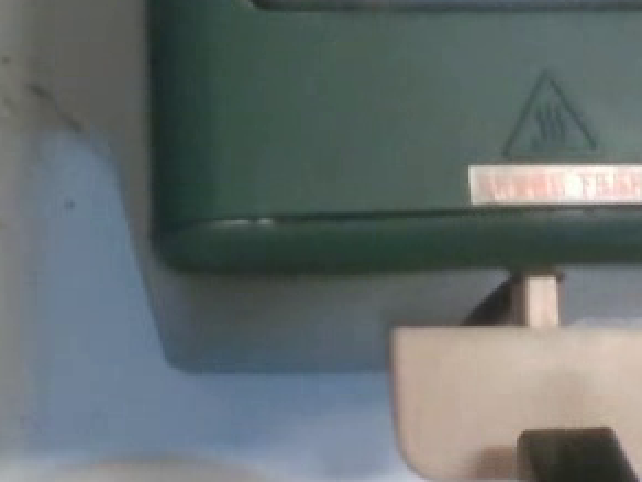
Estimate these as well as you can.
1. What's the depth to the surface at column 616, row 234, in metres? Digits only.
0.211
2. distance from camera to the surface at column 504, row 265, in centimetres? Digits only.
21.4
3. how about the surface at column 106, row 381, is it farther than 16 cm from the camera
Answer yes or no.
yes
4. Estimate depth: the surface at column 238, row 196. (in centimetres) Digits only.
20.4
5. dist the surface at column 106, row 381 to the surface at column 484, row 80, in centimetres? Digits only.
17.5
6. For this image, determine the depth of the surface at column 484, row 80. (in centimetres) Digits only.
21.1
